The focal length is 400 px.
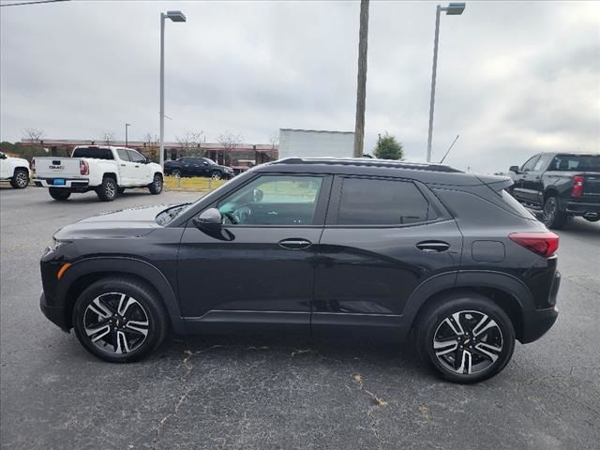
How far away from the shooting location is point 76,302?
10.4 ft

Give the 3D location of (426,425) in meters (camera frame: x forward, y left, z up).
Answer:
(2.54, -0.80, -1.28)

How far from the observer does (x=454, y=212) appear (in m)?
3.03

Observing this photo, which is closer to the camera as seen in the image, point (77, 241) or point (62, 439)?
point (62, 439)

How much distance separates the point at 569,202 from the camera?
375 inches

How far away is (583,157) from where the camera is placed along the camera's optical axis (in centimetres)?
1023

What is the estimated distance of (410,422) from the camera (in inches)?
101

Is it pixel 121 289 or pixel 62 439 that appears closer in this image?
pixel 62 439

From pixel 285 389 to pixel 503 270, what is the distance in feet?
5.93

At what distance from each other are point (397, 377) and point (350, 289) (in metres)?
0.80

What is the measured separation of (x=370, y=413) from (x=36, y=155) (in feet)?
174

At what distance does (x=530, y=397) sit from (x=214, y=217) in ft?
8.63

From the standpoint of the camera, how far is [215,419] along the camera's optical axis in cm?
254

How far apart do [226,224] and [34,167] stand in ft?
43.0

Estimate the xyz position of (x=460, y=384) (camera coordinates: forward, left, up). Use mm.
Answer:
(3035, -1222, -1215)

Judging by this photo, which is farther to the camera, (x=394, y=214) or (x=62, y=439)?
(x=394, y=214)

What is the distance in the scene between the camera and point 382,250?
2.95m

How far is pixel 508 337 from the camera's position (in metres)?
2.95

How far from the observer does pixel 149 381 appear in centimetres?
295

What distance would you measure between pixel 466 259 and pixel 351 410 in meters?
1.34

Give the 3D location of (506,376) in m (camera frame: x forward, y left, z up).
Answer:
(3.17, -1.64, -1.20)
